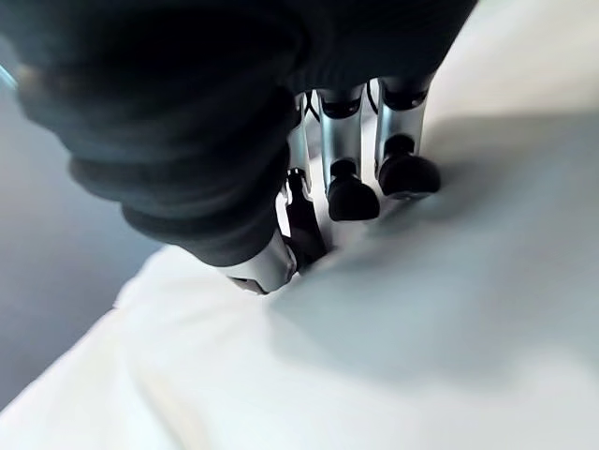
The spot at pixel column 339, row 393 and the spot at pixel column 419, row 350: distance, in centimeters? 3.3
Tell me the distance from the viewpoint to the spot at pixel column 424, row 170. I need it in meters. 0.134
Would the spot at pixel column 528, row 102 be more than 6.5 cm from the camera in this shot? Yes
